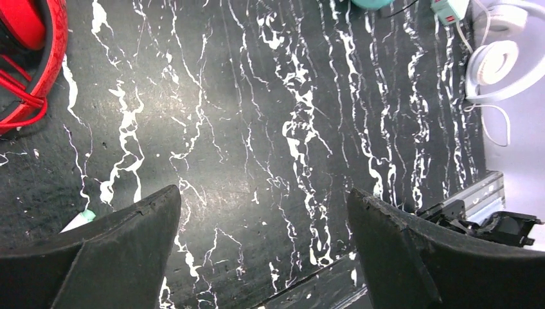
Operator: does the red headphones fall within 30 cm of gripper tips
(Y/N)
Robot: Y
